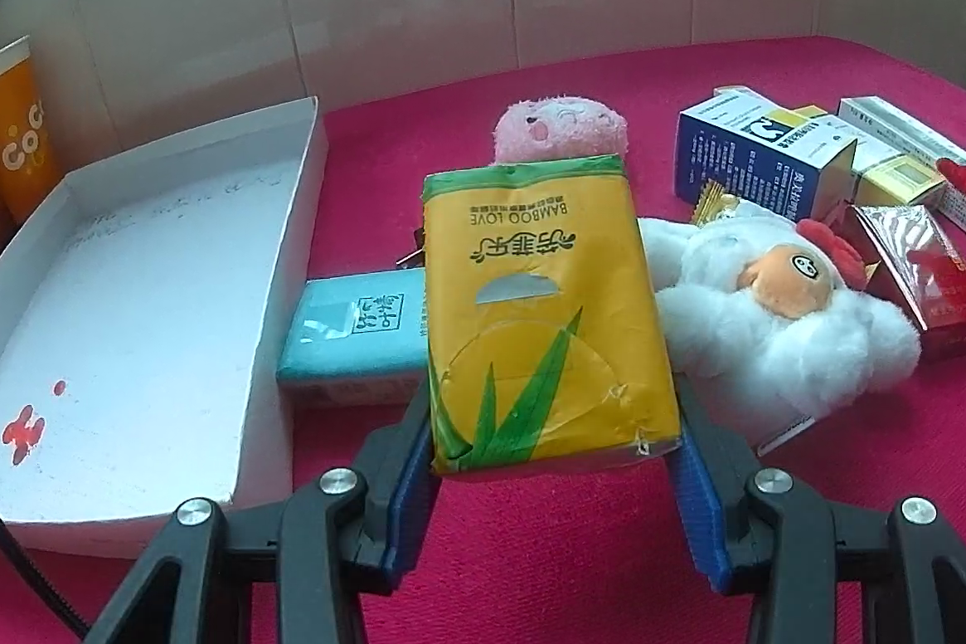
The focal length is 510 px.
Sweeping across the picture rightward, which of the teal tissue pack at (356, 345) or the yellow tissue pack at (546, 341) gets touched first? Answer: The teal tissue pack.
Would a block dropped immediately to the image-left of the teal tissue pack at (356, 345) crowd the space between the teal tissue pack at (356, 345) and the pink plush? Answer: No.
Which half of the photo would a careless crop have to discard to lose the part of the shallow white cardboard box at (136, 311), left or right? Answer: Left.
